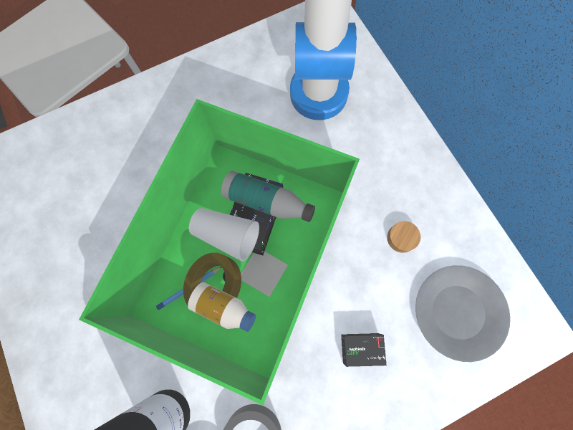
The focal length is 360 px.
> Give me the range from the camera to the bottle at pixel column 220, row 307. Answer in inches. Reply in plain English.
It's roughly 22.7 inches from the lens.
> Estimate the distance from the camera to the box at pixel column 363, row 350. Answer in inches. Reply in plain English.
Around 25.2 inches.
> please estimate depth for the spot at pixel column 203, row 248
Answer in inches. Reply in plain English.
Looks like 28.9 inches.
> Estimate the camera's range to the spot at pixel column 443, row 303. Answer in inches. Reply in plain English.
It's roughly 27.5 inches from the lens.
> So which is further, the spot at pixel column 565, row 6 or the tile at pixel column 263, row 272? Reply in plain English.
The farther one is the tile at pixel column 263, row 272.
